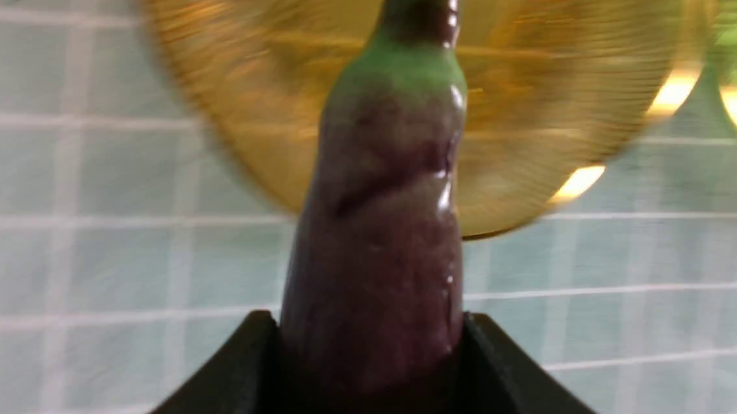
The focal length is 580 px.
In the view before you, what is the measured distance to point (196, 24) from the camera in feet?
0.785

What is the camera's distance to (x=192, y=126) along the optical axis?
0.816 feet

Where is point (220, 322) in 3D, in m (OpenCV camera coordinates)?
(-0.065, 0.051, 0.256)

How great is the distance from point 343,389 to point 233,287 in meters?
0.176

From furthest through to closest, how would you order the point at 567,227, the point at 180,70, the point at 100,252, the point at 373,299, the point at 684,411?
the point at 684,411 > the point at 567,227 > the point at 100,252 > the point at 180,70 > the point at 373,299

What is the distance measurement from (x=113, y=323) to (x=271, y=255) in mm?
71

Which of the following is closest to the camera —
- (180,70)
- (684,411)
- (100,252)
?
(180,70)

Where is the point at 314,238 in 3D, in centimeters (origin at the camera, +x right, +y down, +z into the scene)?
(-0.9, 0.5, 9.6)

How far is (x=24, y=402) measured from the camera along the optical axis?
23.7 centimetres

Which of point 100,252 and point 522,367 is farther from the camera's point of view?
point 100,252

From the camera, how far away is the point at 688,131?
1.049 feet

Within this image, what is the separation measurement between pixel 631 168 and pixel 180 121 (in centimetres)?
23.1

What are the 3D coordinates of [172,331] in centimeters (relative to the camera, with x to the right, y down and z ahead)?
(-8.5, 5.4, 25.1)

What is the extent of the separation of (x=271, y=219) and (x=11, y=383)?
0.124m

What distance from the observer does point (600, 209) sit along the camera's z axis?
312mm

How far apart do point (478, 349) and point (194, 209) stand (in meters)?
0.180

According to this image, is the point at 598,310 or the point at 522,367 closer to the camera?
the point at 522,367

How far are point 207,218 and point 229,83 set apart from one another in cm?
5.9

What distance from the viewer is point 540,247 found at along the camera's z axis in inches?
11.97

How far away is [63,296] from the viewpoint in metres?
0.239

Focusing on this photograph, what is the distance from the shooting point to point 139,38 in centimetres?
24.2

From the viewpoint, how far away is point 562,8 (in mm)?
292

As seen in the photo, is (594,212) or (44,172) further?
(594,212)
